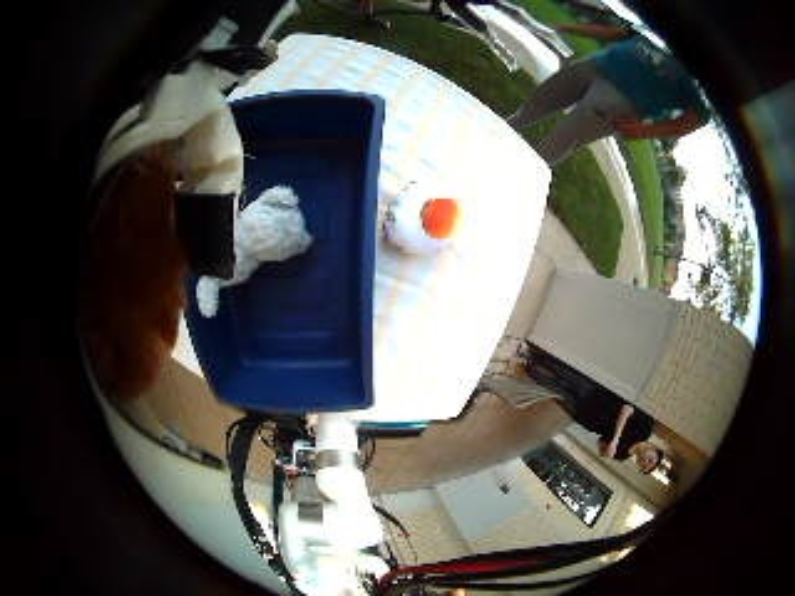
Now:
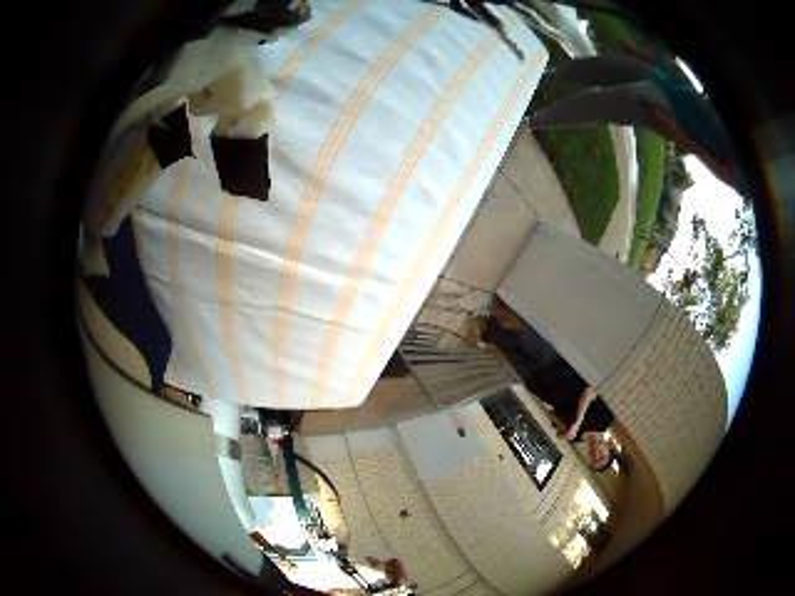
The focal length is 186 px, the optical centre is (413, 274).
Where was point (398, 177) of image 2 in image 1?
[497, 264]
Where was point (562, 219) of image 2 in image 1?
[576, 261]
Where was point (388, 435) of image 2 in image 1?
[427, 498]
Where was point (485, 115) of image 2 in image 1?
[525, 229]
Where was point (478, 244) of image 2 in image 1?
hidden
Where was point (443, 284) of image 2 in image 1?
hidden
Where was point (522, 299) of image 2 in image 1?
[554, 341]
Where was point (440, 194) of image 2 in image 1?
[511, 269]
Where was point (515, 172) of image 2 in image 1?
hidden
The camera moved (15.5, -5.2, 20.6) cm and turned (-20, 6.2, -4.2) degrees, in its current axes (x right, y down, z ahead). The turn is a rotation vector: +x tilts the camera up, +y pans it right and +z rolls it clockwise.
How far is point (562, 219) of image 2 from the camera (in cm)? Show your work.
In image 1: (576, 261)
Lens distortion: too large to triangulate
Depth ≈ 155.4 cm
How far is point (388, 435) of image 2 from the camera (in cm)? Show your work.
In image 1: (427, 498)
Lens distortion: too large to triangulate
Depth ≈ 245.2 cm
